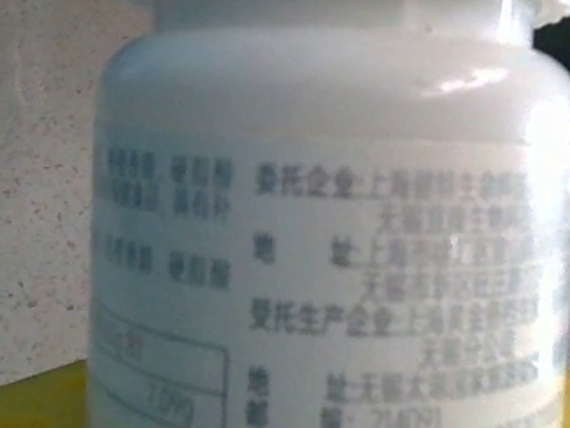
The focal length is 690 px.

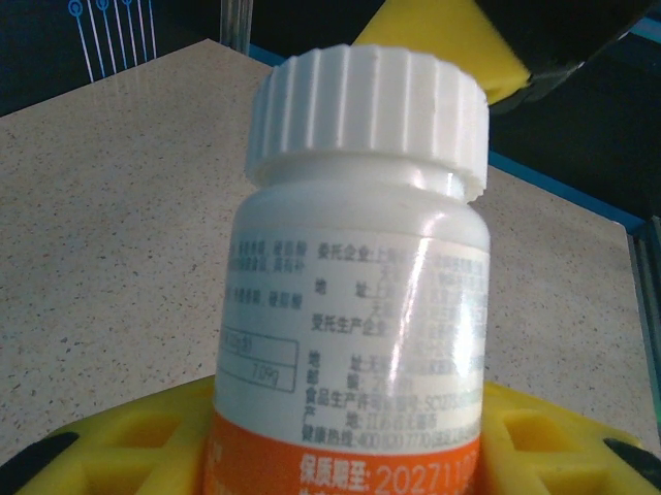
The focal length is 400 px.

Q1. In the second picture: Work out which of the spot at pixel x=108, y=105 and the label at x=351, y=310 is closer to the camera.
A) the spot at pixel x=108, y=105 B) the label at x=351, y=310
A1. B

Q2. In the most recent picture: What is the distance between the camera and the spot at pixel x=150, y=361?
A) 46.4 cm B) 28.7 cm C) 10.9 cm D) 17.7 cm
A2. B

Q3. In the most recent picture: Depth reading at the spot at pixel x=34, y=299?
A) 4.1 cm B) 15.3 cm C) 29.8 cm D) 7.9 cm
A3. C

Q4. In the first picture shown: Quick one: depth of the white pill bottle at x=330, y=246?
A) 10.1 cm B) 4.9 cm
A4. B

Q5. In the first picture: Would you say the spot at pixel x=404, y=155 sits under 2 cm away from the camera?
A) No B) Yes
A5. A

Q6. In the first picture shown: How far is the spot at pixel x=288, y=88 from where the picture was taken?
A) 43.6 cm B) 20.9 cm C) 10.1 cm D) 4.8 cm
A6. D

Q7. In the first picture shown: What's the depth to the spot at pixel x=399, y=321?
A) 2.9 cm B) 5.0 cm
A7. B

